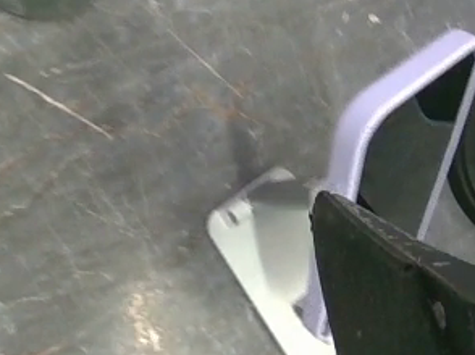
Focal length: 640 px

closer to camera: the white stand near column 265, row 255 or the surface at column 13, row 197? the surface at column 13, row 197
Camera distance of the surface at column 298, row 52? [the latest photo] about 42.1 cm
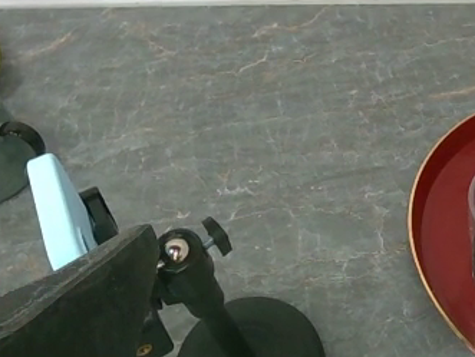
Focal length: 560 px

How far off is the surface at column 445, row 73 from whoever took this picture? about 57.1 cm
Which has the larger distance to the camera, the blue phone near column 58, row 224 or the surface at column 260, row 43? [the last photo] the surface at column 260, row 43
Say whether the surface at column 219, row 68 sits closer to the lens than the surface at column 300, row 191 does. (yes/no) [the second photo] no
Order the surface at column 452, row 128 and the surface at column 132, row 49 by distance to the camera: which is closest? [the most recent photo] the surface at column 452, row 128
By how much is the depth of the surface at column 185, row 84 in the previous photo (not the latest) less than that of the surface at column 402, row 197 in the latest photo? 10.4 cm
